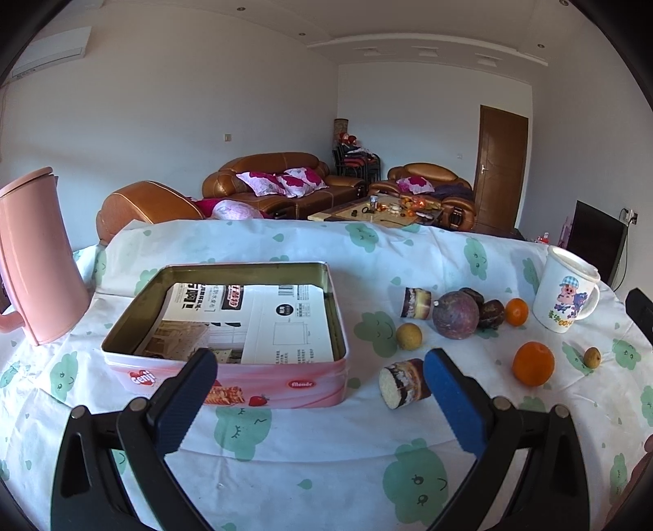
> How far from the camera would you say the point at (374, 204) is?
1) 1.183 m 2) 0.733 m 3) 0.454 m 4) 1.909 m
4) 1.909 m
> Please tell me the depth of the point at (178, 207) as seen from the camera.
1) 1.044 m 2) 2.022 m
1) 1.044 m
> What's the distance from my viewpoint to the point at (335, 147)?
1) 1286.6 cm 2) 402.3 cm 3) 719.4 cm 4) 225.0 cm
2) 402.3 cm
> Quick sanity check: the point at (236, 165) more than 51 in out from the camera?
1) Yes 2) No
1) Yes
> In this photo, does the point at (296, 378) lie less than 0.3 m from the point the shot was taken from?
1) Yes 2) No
1) Yes
